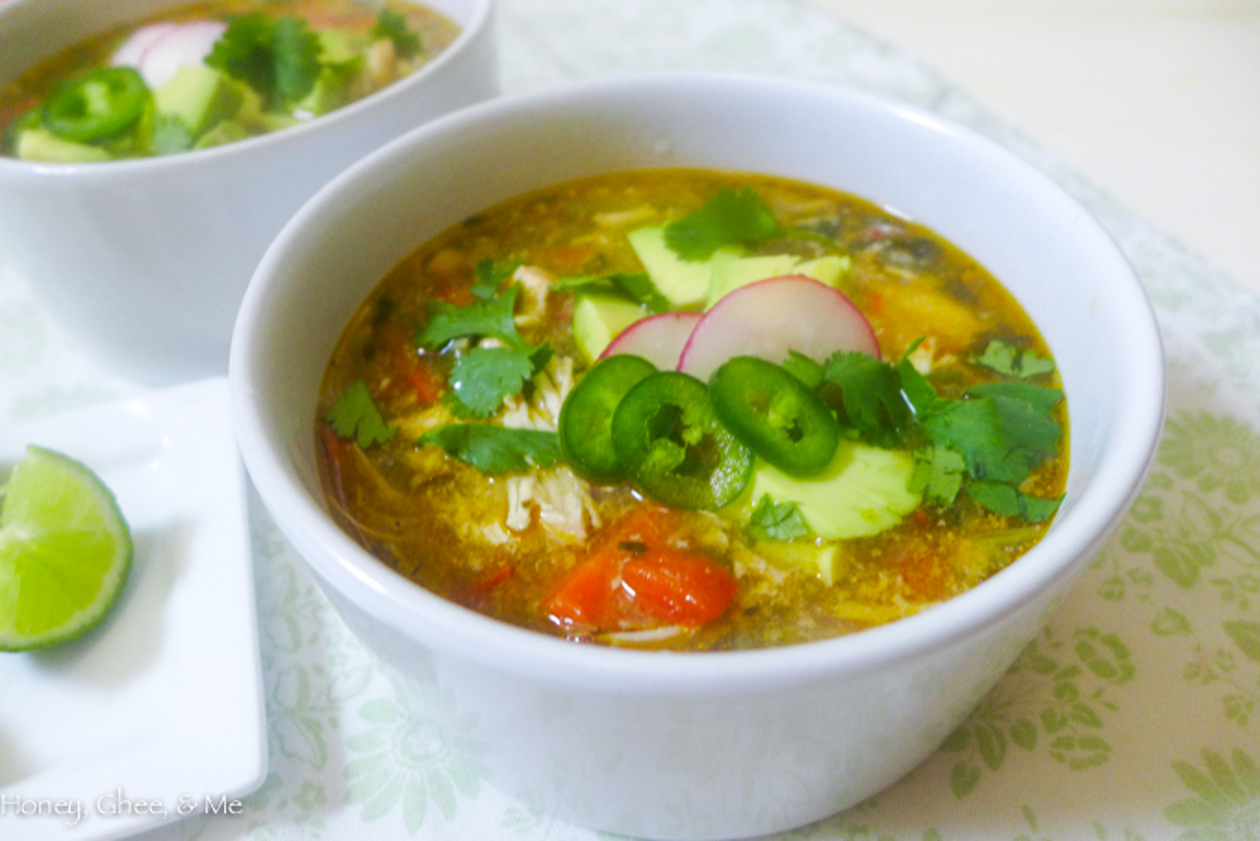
### distance camera the cilantro sprig located at (951, 428)
Give it in centimeters. Digits only.
22.4

### Report the depth value at the red tomato piece located at (679, 586). Give it in centimeters. Digits only.
21.0

### How far back from the lens is the jalapeño slice located at (679, 443), in centimeters? Digits only.
22.3

